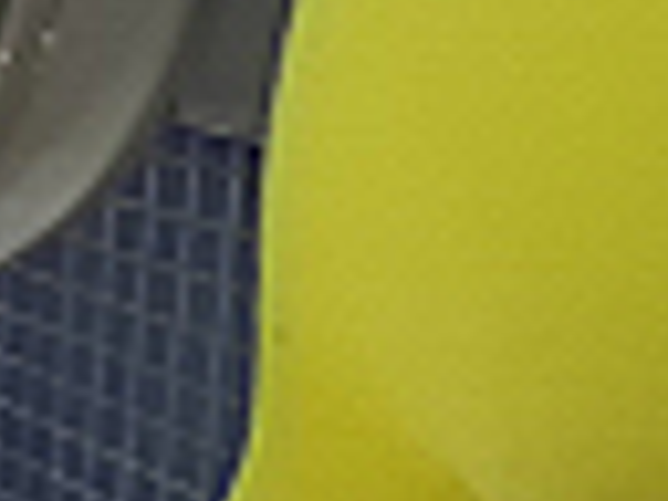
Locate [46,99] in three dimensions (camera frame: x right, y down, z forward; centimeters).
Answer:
(-9.5, -5.2, 31.9)

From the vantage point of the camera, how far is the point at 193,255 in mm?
897

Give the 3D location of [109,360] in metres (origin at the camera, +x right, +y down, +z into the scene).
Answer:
(-0.225, 0.110, 0.987)

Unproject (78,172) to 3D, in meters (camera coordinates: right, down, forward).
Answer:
(-0.093, -0.030, 0.350)

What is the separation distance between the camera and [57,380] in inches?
41.11

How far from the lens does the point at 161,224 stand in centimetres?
91.9

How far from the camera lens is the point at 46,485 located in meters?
1.07

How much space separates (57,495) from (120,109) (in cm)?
82.6

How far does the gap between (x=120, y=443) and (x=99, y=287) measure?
6.37 inches

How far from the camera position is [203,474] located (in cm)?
92.4

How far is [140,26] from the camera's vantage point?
1.023ft

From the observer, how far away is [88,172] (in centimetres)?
35.0

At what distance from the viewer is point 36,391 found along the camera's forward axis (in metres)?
1.07

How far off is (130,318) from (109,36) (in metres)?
0.68

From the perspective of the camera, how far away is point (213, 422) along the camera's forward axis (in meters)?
0.91
